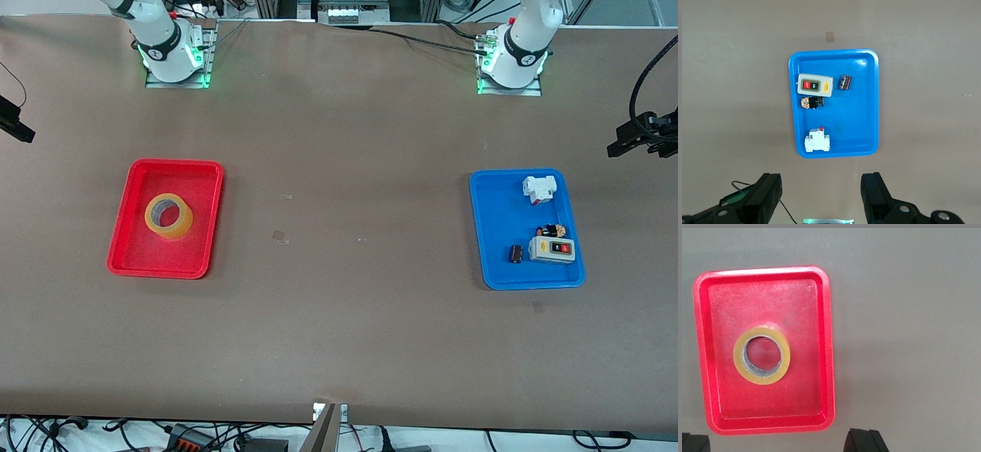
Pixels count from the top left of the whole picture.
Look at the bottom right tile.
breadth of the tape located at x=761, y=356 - 0.11 m.
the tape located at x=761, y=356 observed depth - 0.64 m.
